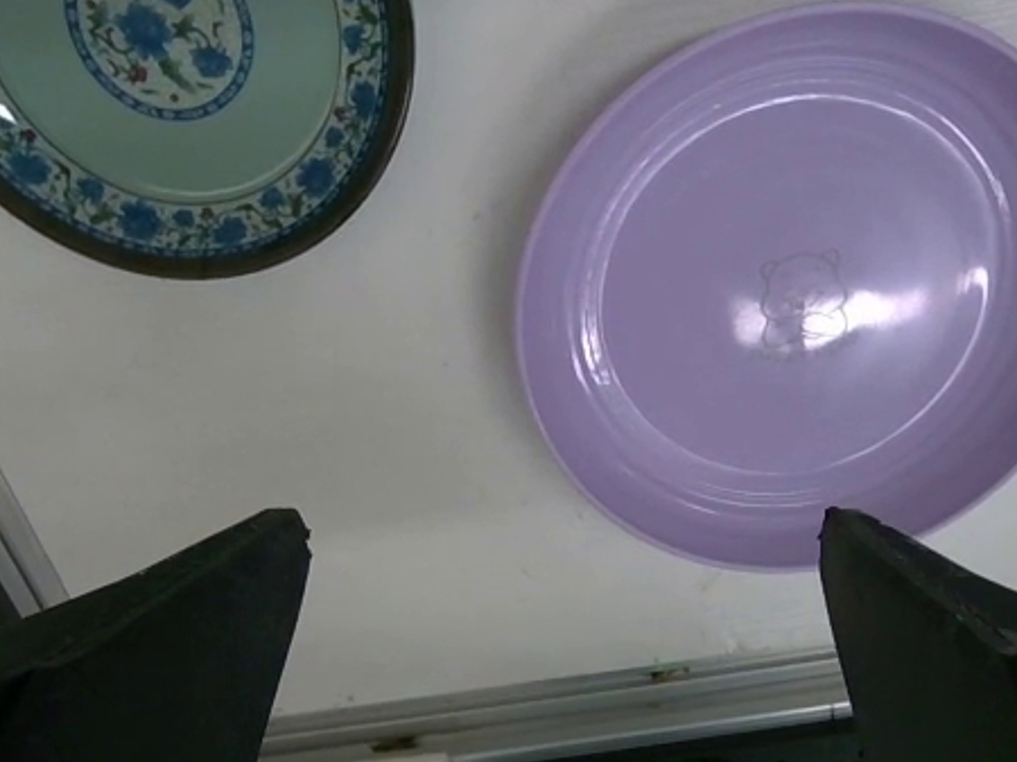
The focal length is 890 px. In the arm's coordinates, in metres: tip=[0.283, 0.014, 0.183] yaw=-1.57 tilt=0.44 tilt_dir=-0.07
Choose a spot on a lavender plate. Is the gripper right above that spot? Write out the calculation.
Lavender plate: at (819, 270)
Spot straight below the gripper: (557, 275)
Error right in the image ≈ 0.089 m
Error up in the image ≈ -0.004 m
Image right, in the arm's axes = (cos(yaw), sin(yaw)) = (cos(-1.57), sin(-1.57)) = (0.001, -1.000)
Image up, in the arm's axes = (-sin(yaw), cos(yaw)) = (1.000, 0.001)
Move = error right × image right + error up × image up = 0.089 × (0.001, -1.000) + (-0.004) × (1.000, 0.001) = (-0.004, -0.089) m
New position = tip + move = (0.283, 0.014) + (-0.004, -0.089) = (0.279, -0.075) m
Distance to move = √((-0.004)² + (-0.089)²) = 0.089 m
Lined up (within 0.02 m)? 0.089 ≥ 0.02, so no
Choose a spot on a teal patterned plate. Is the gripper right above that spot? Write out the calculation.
Teal patterned plate: at (161, 62)
Spot straight below the gripper: (557, 275)
Error right in the image ≈ -0.118 m
Error up in the image ≈ 0.065 m
Image right, in the arm's axes = (cos(yaw), sin(yaw)) = (cos(-1.57), sin(-1.57)) = (0.001, -1.000)
Image up, in the arm's axes = (-sin(yaw), cos(yaw)) = (1.000, 0.001)
Move = error right × image right + error up × image up = -0.118 × (0.001, -1.000) + 0.065 × (1.000, 0.001) = (0.065, 0.118) m
New position = tip + move = (0.283, 0.014) + (0.065, 0.118) = (0.348, 0.132) m
Distance to move = √(0.065² + 0.118²) = 0.135 m
Lined up (within 0.02 m)? 0.135 ≥ 0.02, so no
